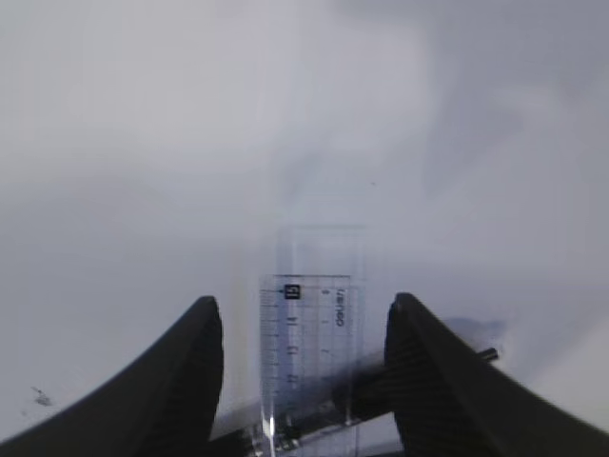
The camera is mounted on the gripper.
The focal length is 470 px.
> fingers to the ruler seen at <306, 358> how far
(in inches) Tell me briefly.
Roughly 2.0 inches.
